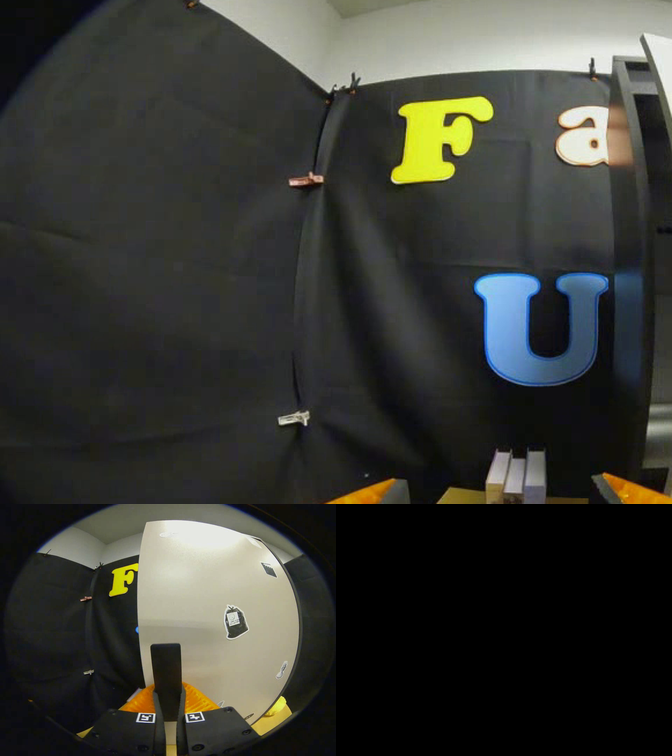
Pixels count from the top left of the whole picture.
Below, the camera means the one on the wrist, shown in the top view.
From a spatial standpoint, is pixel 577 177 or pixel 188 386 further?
pixel 577 177

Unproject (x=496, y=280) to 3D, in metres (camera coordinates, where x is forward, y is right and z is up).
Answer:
(0.811, 0.378, -0.073)

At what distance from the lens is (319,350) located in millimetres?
978

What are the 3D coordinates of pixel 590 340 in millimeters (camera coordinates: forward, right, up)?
(659, 560, -220)

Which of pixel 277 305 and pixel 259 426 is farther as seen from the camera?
pixel 277 305

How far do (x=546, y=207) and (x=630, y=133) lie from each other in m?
0.497

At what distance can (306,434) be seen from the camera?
3.036ft

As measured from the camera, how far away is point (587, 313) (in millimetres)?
676

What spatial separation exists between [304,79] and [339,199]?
46.9cm

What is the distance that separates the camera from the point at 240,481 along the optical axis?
28.08 inches

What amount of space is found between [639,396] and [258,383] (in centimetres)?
80.0

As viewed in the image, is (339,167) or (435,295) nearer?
(435,295)

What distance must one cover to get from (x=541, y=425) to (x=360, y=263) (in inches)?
25.84

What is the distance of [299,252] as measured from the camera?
103.3 cm

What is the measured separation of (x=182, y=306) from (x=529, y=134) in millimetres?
968

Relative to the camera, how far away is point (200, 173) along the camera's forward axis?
789 mm

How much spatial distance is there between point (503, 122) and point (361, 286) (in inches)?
25.36

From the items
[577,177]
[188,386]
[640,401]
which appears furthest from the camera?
[577,177]

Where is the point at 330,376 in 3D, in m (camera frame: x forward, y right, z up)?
(0.962, -0.033, -0.376)

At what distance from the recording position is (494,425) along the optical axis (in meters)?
0.735

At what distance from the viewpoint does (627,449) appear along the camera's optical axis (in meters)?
0.277

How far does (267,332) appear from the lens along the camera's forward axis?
902 millimetres

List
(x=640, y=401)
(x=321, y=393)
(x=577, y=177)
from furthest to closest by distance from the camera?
1. (x=321, y=393)
2. (x=577, y=177)
3. (x=640, y=401)
